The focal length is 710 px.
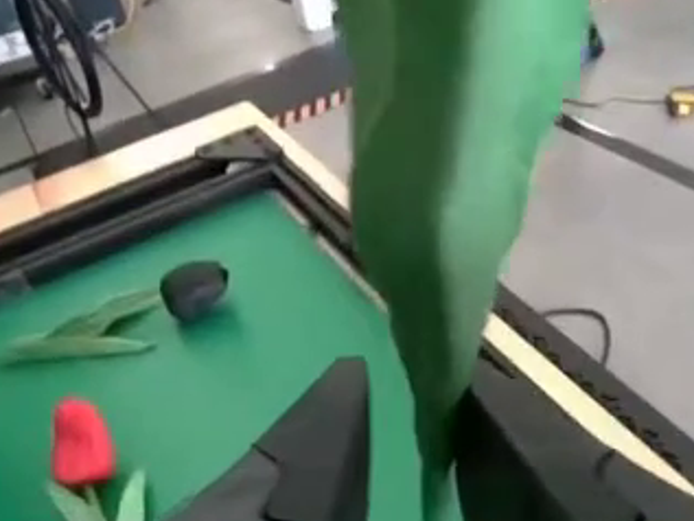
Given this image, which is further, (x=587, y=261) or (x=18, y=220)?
(x=587, y=261)

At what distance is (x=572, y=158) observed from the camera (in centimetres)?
214.1

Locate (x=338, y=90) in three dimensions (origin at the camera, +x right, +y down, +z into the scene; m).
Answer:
(-0.034, -0.657, 2.749)

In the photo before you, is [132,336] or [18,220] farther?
[18,220]

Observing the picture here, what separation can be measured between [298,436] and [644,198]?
2.042 m

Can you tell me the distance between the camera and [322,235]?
0.519 metres

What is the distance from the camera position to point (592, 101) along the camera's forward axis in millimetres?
2395

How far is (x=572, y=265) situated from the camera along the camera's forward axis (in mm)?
1770

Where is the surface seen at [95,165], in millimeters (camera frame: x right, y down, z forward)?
(-236, -89, 661)

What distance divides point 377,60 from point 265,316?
39.2 centimetres

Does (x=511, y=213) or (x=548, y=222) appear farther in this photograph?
(x=548, y=222)

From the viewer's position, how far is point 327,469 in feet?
0.225

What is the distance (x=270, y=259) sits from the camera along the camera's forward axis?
1.664 ft

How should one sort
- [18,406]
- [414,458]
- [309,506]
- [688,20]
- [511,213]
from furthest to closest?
1. [688,20]
2. [18,406]
3. [414,458]
4. [511,213]
5. [309,506]

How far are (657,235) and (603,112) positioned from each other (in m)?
0.677

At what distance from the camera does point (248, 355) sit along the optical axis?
0.435 meters

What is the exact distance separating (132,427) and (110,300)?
0.123 meters

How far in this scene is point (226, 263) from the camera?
0.511 m

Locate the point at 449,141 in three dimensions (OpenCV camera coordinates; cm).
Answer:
(1.1, -1.3, 7.7)

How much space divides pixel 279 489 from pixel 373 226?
0.034m

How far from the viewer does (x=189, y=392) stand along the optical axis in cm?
41.8

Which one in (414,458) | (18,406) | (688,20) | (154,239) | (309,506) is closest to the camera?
(309,506)
